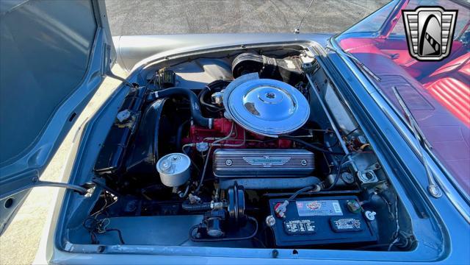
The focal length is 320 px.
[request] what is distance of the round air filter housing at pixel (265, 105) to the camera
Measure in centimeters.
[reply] Close to 119.2 centimeters.
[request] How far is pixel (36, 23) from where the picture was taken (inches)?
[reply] Roughly 35.3 inches.
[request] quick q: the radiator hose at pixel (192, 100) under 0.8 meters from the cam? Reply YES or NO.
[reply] NO
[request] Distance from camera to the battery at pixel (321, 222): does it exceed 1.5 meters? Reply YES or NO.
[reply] NO
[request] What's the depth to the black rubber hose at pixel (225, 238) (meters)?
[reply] Maybe 0.994 meters.
